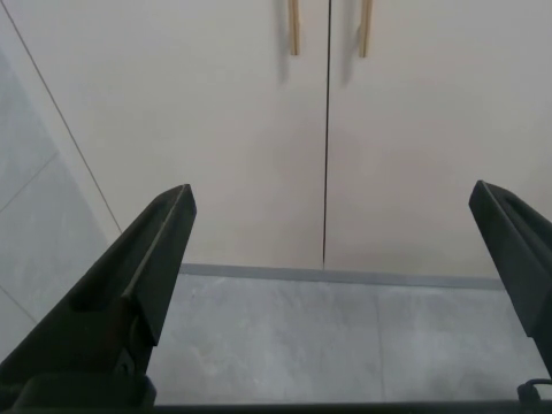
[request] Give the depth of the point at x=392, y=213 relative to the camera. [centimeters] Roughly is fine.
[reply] 63 centimeters
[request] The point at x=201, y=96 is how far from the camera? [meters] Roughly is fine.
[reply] 0.52 meters
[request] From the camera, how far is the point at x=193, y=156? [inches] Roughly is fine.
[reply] 23 inches
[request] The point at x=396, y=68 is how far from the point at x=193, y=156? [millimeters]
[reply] 322 millimeters
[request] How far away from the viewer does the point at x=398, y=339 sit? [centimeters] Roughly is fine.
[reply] 75 centimeters
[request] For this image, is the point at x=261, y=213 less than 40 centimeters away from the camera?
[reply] no
